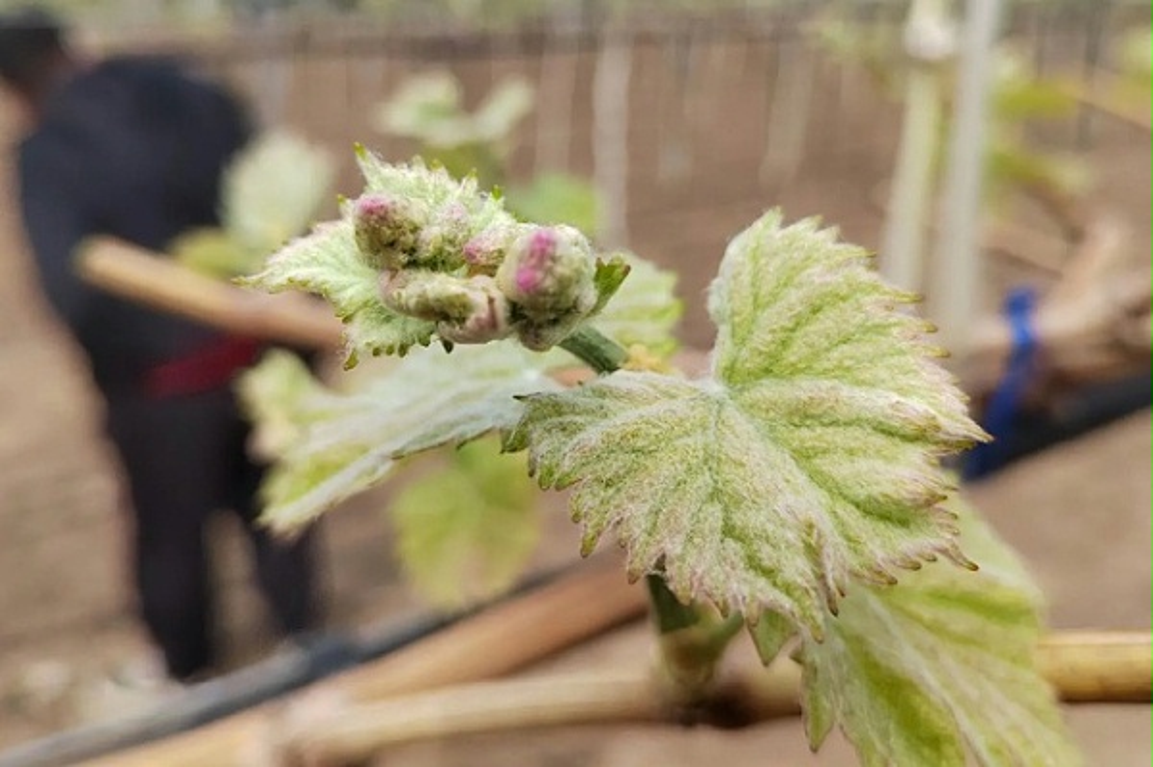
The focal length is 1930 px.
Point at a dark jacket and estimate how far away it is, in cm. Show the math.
Pixel: (127, 193)
Endpoints: (100, 385), (143, 58)
Size in pixels = √((143 - 100)² + (385 - 58)²) = 330 px
True size ≈ 80.6 cm
Distance = focal length · true size / size in pixels = 1930 · 80.6 / 330 = 471.4 cm
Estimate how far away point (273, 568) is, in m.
5.359
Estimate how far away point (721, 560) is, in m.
1.550
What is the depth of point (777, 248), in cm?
162.9
